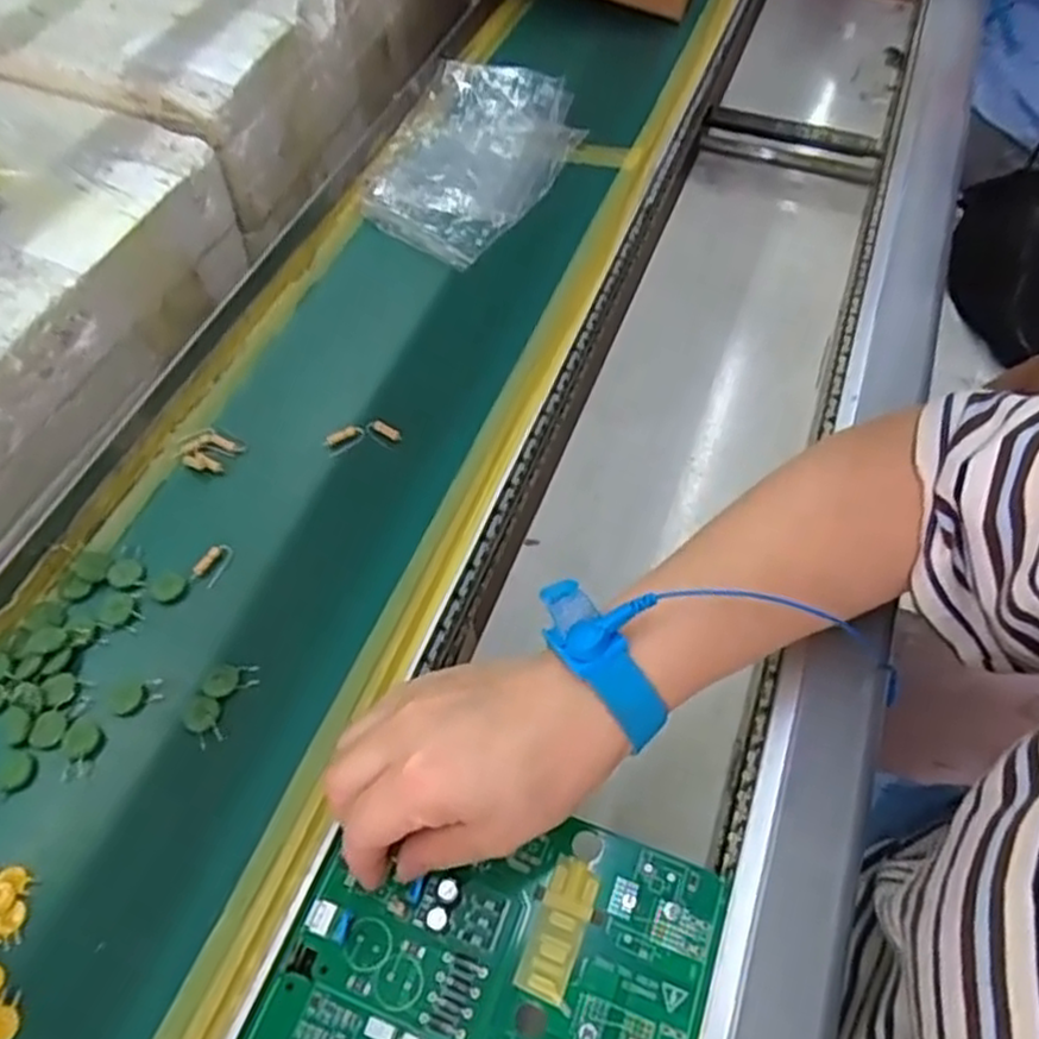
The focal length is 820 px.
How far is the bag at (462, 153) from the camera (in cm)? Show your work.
Endpoints: (536, 71), (412, 247)
Actual size ≈ 16.0 cm
Size in the image = sqrt((536 - 412)^2 + (247 - 71)^2) = 215 px
Depth = focal length * actual size / size in the image = 820 * 16.0 / 215 = 61.0 cm
